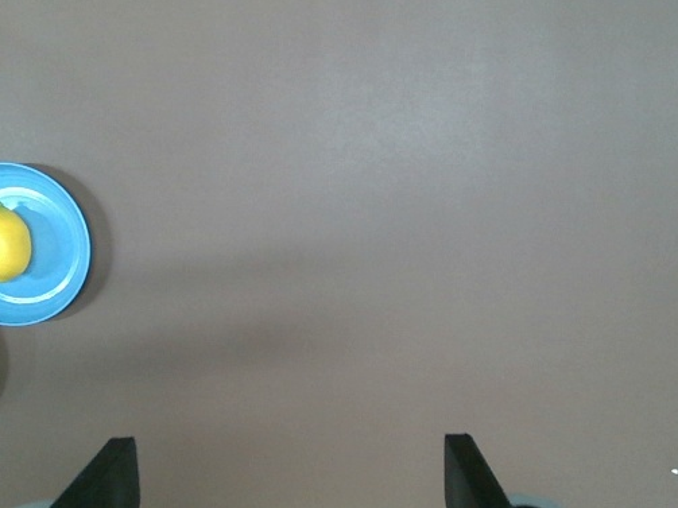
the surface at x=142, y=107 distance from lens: 0.615 m
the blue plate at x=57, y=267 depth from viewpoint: 0.627 m
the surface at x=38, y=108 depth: 0.613 m
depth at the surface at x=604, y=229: 0.642 m
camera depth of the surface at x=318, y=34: 0.607 m
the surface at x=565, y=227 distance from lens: 0.641 m
